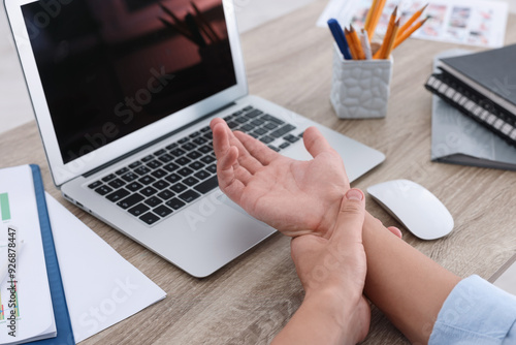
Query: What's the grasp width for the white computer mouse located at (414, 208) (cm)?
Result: 5.1 centimetres
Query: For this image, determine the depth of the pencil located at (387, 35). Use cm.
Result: 111.8 centimetres
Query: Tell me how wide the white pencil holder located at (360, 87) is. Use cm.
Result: 8.9 centimetres
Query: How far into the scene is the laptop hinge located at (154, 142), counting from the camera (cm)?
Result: 109.9 centimetres
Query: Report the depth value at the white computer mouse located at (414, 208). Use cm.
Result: 97.9 centimetres
